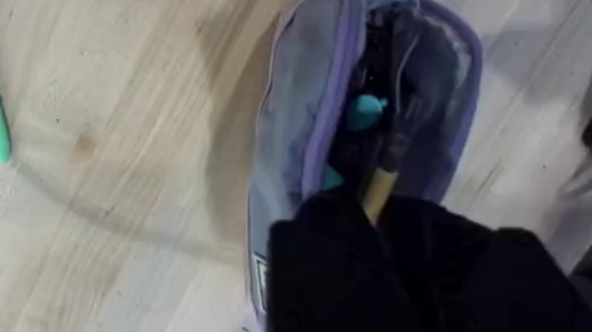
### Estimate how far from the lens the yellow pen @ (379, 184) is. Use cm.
The yellow pen @ (379, 184) sits about 19.1 centimeters away.

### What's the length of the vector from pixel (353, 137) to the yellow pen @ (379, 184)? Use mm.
My estimate is 71 millimeters.

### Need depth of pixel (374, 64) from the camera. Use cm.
The camera is 25.2 centimeters from pixel (374, 64).

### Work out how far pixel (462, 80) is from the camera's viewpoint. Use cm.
I'd say 21.7 centimeters.

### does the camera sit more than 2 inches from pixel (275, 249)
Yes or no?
Yes

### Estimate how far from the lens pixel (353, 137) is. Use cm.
Close to 25.9 centimeters.

